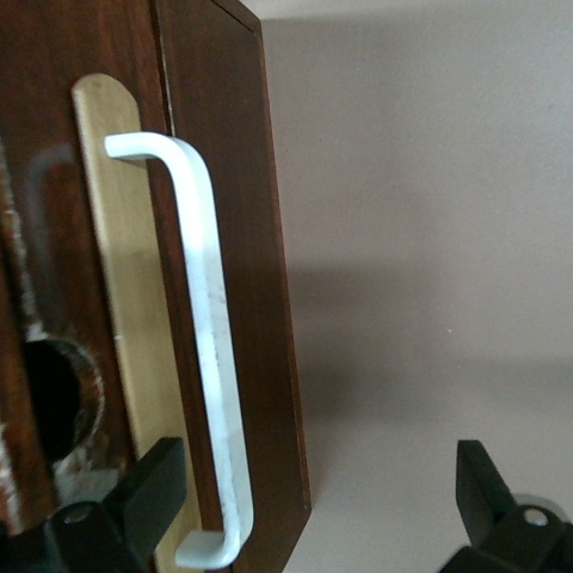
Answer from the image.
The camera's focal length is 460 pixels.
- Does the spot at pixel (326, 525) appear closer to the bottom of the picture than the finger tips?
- yes
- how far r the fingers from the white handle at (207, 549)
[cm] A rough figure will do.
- 6 cm
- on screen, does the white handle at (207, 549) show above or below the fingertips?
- below
